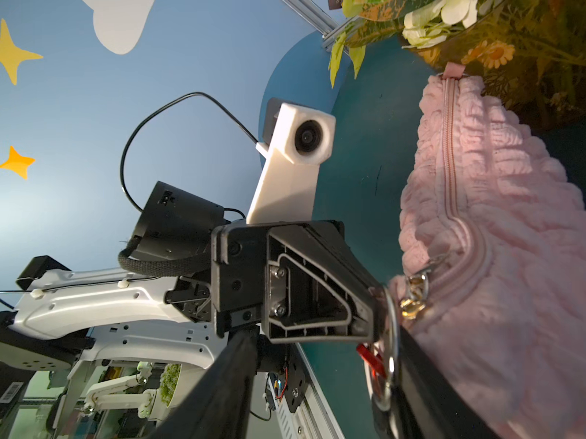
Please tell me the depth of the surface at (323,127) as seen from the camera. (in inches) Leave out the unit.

6.0

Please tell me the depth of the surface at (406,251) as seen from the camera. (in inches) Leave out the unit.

6.1

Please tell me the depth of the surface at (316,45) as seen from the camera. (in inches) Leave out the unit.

28.0

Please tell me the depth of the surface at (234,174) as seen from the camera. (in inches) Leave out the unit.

29.1

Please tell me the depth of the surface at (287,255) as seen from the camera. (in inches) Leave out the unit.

5.7

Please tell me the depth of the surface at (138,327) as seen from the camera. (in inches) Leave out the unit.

17.5

